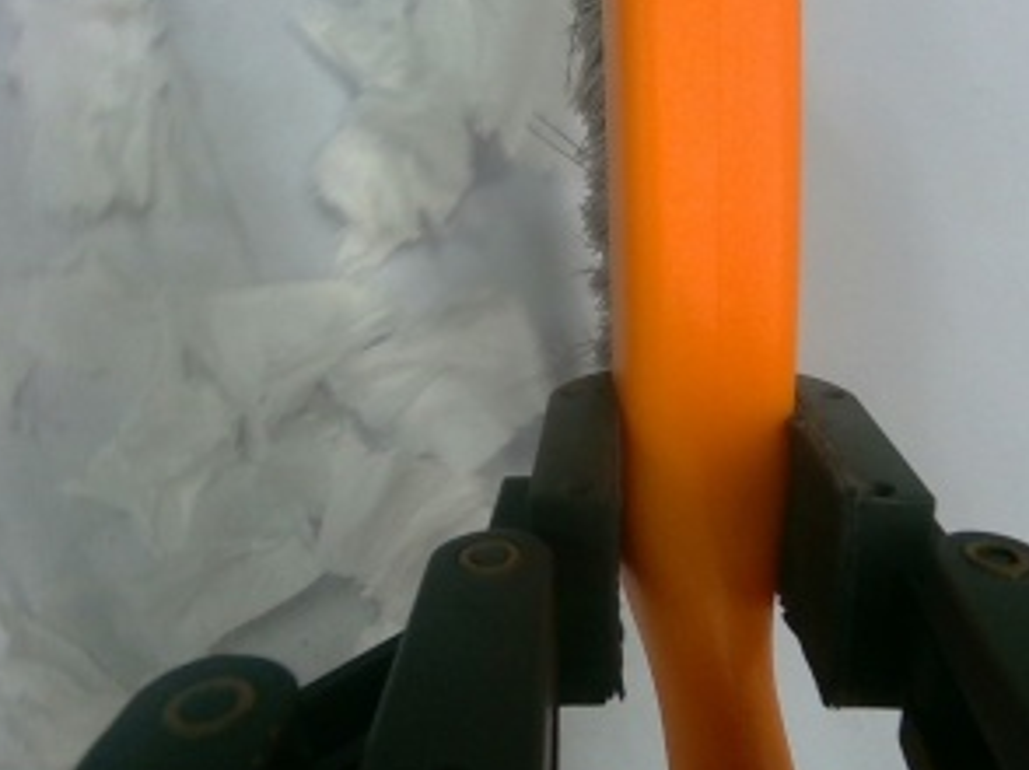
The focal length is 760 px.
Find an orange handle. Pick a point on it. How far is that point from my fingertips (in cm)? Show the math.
Where the fingertips would meet: pixel (688, 439), depth ≈ 11.2 cm
Orange handle: pixel (698, 29), depth ≈ 8.4 cm
Ahead = object depth − fingertip depth = 8.4 − 11.2 = -2.8 cm
Right of the fingertips ≈ -0.1 cm
Down from the fingertips ≈ -4.7 cm
Straight-line distance = √(ahead² + right² + down²) = √((-2.8)² + (-0.1)² + (-4.7)²) = 5.5 cm
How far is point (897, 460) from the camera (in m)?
0.083
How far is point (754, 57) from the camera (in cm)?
8.5
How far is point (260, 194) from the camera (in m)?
0.187
